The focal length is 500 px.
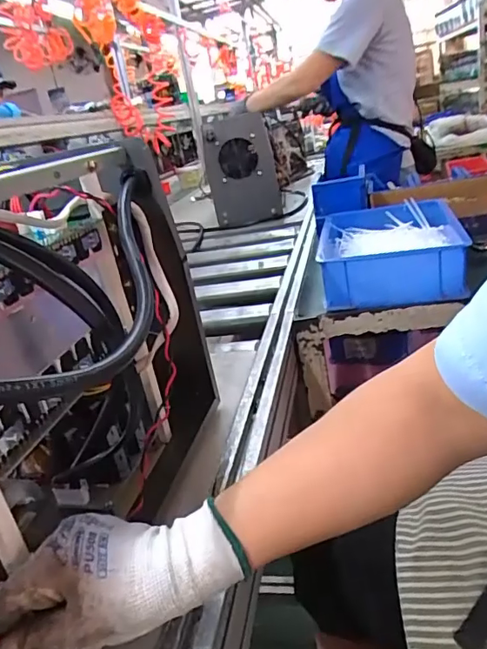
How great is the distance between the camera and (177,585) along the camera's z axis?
0.969 feet

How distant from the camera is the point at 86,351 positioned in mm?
410

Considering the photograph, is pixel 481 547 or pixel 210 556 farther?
pixel 481 547

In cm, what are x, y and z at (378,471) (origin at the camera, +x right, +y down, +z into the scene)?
(8.5, 9.3, 31.8)

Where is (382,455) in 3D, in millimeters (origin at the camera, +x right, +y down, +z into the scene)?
(88, 83, 319)

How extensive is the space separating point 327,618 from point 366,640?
51 millimetres

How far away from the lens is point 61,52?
2.319 meters

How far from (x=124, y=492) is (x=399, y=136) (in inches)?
56.81

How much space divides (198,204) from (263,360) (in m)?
1.625

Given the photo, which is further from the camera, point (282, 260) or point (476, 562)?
point (282, 260)

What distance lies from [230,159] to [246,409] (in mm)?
1101

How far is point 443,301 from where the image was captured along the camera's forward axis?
27.84 inches

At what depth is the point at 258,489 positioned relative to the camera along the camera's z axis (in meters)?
0.324

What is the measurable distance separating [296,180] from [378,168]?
73.5 cm

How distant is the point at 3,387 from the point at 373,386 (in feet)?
0.766

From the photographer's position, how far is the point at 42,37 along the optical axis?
7.260 feet

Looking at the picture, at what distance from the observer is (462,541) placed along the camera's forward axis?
0.517 metres

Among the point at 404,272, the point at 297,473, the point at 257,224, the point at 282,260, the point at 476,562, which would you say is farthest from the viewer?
the point at 257,224

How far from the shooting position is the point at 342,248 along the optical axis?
878 millimetres

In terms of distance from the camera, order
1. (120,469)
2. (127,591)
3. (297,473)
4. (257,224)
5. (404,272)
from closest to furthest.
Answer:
(127,591) → (297,473) → (120,469) → (404,272) → (257,224)

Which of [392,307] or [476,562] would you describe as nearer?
[476,562]

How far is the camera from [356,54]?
1.444 m

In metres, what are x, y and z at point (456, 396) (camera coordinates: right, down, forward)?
(0.135, 0.045, 0.319)
